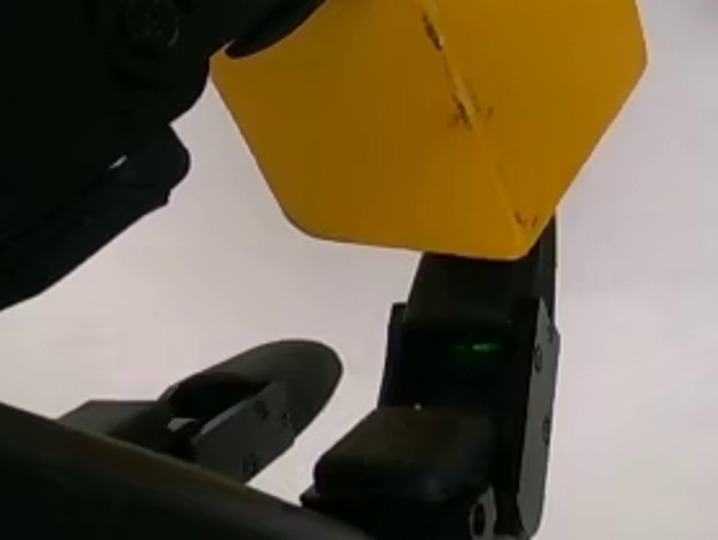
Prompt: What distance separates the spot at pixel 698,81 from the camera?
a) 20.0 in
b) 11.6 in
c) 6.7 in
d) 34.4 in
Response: b

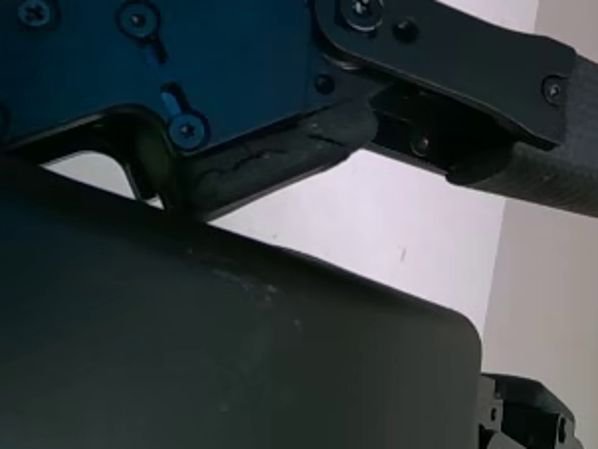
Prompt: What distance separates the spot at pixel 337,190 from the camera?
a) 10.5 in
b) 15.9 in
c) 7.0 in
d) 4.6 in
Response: b

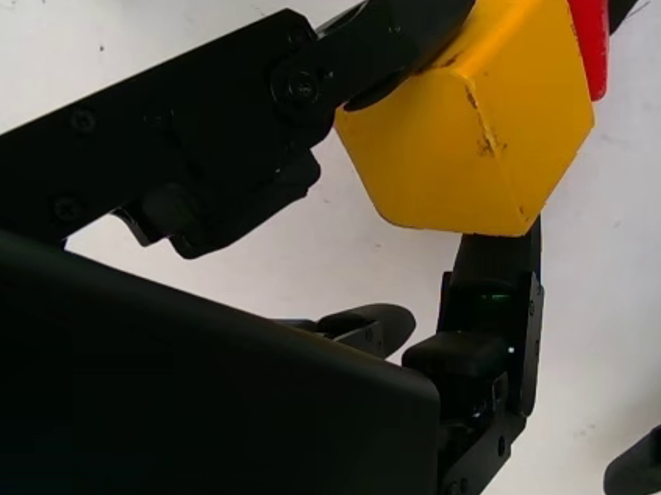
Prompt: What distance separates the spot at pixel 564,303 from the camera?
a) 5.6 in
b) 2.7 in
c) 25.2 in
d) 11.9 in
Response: d

